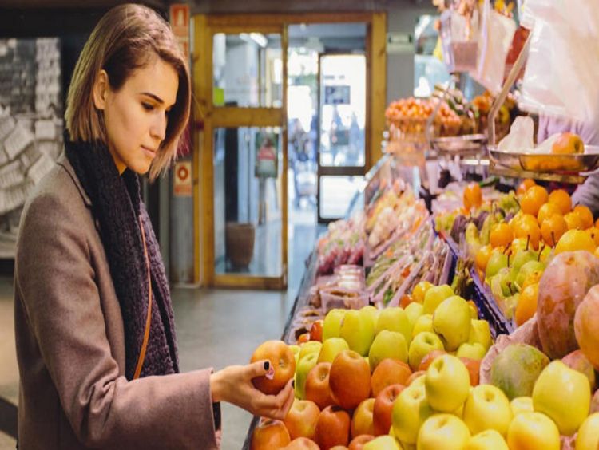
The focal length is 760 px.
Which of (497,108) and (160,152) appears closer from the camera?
(160,152)

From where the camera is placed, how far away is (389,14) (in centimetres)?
808

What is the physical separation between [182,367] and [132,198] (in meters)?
3.75

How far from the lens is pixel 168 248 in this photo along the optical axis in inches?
332

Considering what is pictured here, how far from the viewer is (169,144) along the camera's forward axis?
74.3 inches

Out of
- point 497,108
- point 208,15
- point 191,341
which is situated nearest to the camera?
point 497,108

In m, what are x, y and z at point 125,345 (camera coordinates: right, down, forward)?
(-0.36, 0.25, 1.59)

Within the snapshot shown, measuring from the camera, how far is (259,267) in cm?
877

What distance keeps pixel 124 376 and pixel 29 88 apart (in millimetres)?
8036

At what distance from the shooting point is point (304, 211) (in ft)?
53.0

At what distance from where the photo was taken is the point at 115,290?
157 centimetres

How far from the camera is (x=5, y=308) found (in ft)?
23.6

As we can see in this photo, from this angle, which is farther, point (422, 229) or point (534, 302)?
point (422, 229)

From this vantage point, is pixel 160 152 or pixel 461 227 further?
pixel 461 227

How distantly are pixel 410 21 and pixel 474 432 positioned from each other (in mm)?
7183

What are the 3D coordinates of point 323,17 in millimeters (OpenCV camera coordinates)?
(260, -2220, 8156)

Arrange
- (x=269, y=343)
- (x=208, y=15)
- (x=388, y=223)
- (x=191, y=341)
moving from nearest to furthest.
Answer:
(x=269, y=343)
(x=388, y=223)
(x=191, y=341)
(x=208, y=15)

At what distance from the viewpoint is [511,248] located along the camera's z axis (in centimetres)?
259

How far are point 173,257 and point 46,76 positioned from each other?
2.56m

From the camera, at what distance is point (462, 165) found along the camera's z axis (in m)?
5.15

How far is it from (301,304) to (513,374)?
7.92 feet

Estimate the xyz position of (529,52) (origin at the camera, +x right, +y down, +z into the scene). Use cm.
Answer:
(74, -55, 245)

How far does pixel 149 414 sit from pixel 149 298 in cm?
32
